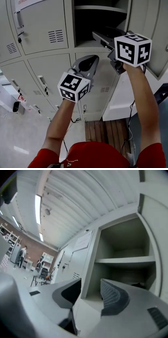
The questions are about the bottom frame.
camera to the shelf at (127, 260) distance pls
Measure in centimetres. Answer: around 14.9 cm
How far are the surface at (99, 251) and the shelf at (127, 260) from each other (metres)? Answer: around 0.169 m
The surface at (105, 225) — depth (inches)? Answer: around 10.7 in
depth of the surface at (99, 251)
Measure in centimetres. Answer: around 29.6 cm
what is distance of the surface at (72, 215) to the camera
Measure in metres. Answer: around 1.319 m
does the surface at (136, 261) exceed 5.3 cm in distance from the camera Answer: yes
